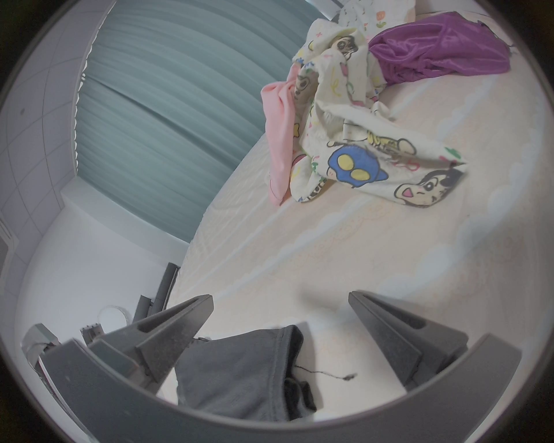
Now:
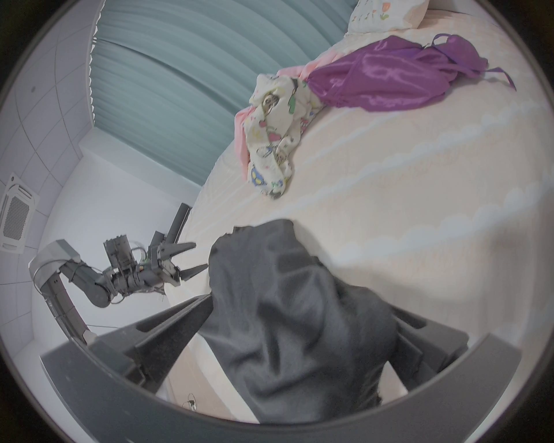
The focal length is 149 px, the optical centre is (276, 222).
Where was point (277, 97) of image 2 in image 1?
[354, 44]
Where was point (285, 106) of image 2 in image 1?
[364, 61]
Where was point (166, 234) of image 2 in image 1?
[153, 299]
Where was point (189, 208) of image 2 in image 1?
[177, 267]
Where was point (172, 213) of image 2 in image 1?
[159, 274]
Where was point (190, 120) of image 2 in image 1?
[175, 170]
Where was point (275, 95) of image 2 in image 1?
[352, 39]
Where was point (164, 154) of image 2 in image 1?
[149, 209]
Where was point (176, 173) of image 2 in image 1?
[162, 230]
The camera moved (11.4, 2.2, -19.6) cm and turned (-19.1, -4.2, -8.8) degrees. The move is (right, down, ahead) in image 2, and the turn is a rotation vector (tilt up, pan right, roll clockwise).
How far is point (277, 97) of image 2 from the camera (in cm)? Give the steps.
Match in image 1: (354, 44)
Lens distortion: too large to triangulate
Depth ≈ 21.0 cm
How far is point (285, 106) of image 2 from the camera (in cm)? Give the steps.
Match in image 1: (364, 61)
Lens distortion: too large to triangulate
Depth ≈ 22.4 cm
